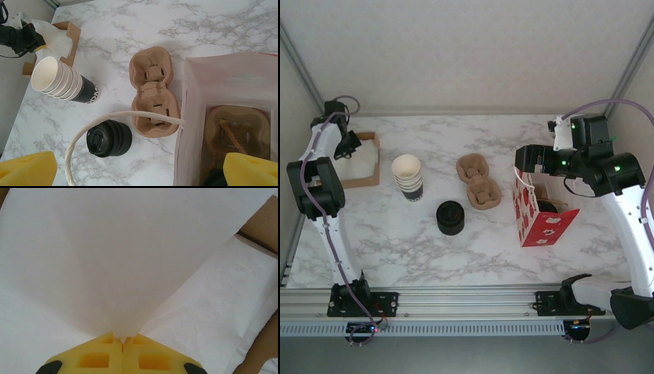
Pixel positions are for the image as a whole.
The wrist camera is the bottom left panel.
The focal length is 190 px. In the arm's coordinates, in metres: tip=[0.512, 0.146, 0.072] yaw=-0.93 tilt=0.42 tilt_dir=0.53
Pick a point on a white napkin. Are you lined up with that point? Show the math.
White napkin: at (122, 239)
Where the gripper would land: (122, 332)
Error right in the image ≈ 0.000 m
Error up in the image ≈ 0.051 m
Image right, in the arm's axes = (cos(yaw), sin(yaw)) = (cos(-0.93), sin(-0.93)) = (0.598, -0.802)
Image up, in the arm's axes = (-sin(yaw), cos(yaw)) = (0.802, 0.598)
Move = error right · image right + error up · image up = 0.000 · (0.598, -0.802) + 0.051 · (0.802, 0.598) = (0.041, 0.030) m
Target = tip + move = (0.512, 0.146) + (0.041, 0.030) = (0.553, 0.176) m
Distance to move = √(0.041² + 0.030²) = 0.051 m
Lined up (within 0.02 m)? 0.051 ≥ 0.02, so no
